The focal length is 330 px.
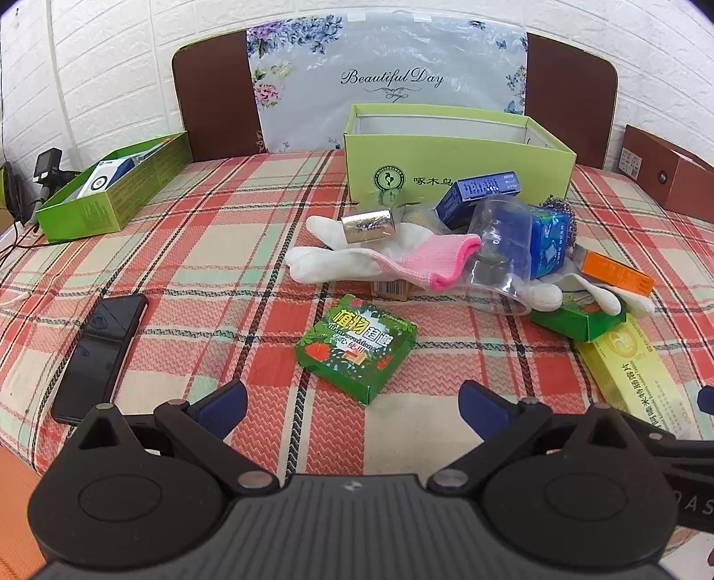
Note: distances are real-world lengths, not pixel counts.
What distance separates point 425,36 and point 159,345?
0.568 m

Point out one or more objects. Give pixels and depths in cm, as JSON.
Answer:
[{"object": "plaid tablecloth", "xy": [188, 250], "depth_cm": 34.0}]

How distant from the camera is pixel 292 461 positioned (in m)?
0.175

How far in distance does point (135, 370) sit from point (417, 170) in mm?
340

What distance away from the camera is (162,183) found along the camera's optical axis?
1.611 feet

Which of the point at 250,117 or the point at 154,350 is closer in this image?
the point at 154,350

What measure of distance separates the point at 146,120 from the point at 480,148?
0.662m

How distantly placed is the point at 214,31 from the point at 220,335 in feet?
1.859

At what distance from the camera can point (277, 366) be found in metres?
0.224

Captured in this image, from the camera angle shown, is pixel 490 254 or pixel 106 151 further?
pixel 106 151

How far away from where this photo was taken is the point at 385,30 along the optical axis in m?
0.401

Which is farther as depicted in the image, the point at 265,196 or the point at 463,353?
the point at 265,196

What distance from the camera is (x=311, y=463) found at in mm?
174

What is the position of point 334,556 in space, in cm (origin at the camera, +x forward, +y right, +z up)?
(4.0, -0.3, -3.9)

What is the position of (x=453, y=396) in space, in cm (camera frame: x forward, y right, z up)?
(19.9, 6.5, -6.0)

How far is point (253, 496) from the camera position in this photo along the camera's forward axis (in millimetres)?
55

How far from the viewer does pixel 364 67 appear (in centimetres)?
45.0

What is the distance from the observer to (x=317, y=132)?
21.28 inches
